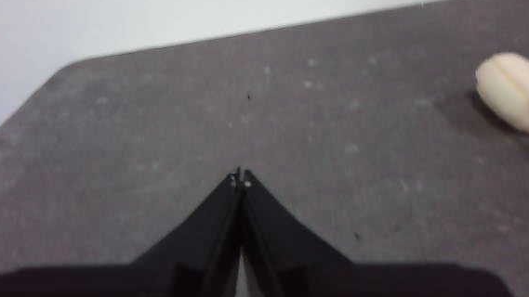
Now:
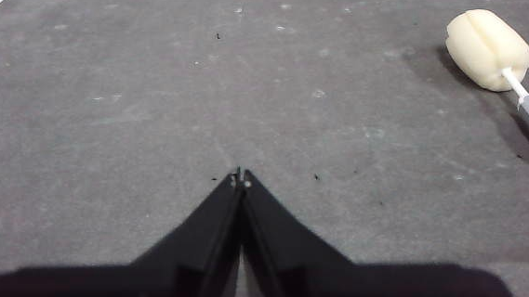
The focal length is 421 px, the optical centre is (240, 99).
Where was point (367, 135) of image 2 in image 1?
[406, 189]
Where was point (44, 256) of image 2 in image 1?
out of view
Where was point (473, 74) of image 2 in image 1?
[508, 119]
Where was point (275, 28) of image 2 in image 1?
[304, 84]
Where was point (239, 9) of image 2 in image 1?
[268, 69]
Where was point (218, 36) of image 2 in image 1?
[248, 97]
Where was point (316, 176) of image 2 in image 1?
[356, 235]
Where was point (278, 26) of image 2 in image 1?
[306, 82]
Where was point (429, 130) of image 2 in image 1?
[469, 179]
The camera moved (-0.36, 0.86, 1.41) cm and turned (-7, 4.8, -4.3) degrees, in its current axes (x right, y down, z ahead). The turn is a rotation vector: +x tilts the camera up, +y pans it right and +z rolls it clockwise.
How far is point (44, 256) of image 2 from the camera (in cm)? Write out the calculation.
Same point in image 1: out of view, so can't triangulate
Depth by eye ≈ 25.3 cm
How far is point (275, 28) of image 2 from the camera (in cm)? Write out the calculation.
Same point in image 1: (304, 84)
Lens distortion: small
Without the rotation = (304, 84) rotated by (7, -4.8, 4.3) degrees = (272, 36)
Parallax in y = 36 − 28 = 8 px, too small to triangulate
Depth by eye ≈ 51.0 cm
